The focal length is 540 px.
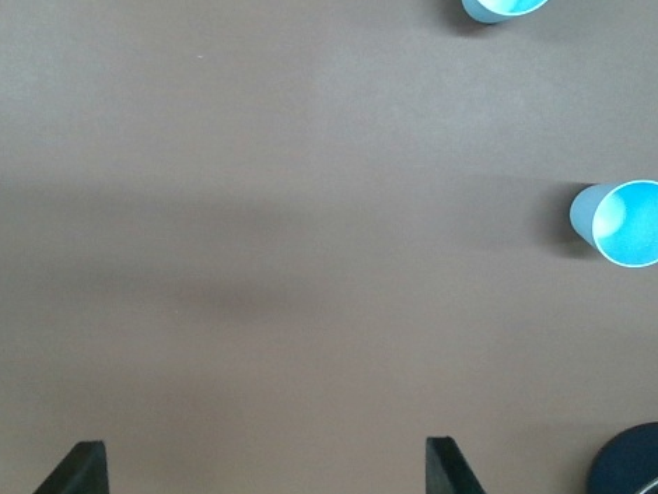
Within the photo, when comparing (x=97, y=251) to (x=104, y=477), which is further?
(x=97, y=251)

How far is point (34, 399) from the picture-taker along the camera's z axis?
62.8 cm

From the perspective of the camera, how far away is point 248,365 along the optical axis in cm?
60.4

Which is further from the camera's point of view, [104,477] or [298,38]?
[298,38]

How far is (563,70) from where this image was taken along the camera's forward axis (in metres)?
0.527

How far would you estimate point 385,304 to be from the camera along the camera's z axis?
1.908 ft

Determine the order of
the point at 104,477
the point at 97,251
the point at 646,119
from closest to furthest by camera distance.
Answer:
the point at 104,477 < the point at 646,119 < the point at 97,251

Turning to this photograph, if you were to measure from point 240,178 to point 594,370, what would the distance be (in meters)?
0.425

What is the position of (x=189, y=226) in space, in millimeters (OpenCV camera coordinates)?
(-150, -23, 576)

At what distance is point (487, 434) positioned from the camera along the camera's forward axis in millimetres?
605

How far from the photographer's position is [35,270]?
0.596 metres

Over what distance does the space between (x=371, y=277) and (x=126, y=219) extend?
0.272 metres

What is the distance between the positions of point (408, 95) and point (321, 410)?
35.2 centimetres

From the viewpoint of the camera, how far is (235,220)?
0.572 meters

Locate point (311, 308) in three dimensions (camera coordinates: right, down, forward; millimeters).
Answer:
(-19, 67, 587)

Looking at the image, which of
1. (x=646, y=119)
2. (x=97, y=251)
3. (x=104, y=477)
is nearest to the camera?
(x=104, y=477)

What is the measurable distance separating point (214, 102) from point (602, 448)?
21.91 inches

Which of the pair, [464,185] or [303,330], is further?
[303,330]

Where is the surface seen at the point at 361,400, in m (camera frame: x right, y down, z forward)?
(0.036, 0.171, 0.605)

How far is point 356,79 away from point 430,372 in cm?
32.0

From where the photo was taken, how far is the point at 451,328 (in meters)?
0.583

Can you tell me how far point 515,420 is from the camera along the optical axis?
599mm

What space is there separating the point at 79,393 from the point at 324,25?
495 mm
